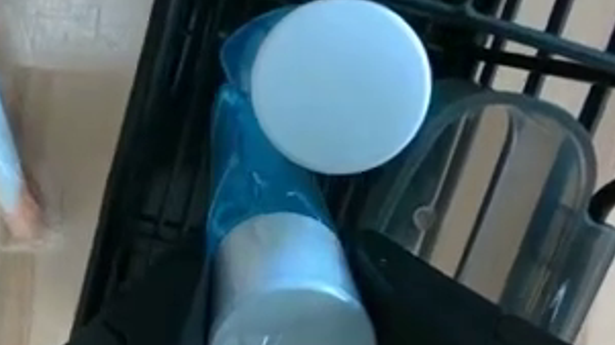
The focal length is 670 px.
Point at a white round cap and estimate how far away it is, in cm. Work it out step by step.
Location: (342, 66)
Edges: (277, 149), (403, 23)
Size in the image = √((403 - 277)² + (149 - 23)²) = 178 px
True size ≈ 2.1 cm
Distance from the camera = focal length · true size / size in the image = 670 · 2.1 / 178 = 7.9 cm
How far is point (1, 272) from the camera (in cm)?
19.3
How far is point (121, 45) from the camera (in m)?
0.178
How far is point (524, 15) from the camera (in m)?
0.179
